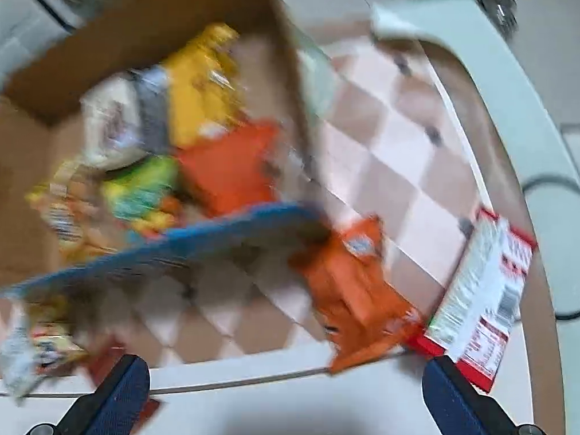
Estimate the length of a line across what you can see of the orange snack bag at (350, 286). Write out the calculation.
Real size ~ 9.3 cm
Edges: (330, 237), (380, 355)
Size in pixels = sqrt((380 - 330)**2 + (355 - 237)**2) = 128 px
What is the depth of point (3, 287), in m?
0.274
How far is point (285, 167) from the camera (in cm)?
28.8
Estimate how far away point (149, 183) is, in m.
0.267
